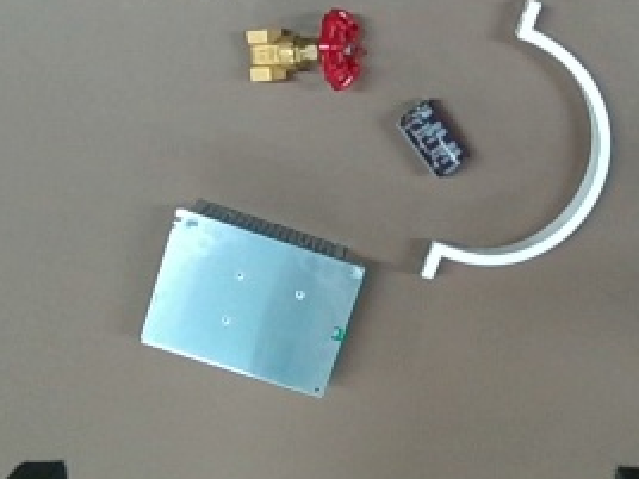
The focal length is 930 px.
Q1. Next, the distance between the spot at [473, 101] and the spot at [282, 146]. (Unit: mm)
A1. 134

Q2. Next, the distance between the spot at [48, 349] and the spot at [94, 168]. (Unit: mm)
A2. 139

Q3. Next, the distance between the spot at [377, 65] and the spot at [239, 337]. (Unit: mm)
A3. 205

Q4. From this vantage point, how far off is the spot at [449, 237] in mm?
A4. 643

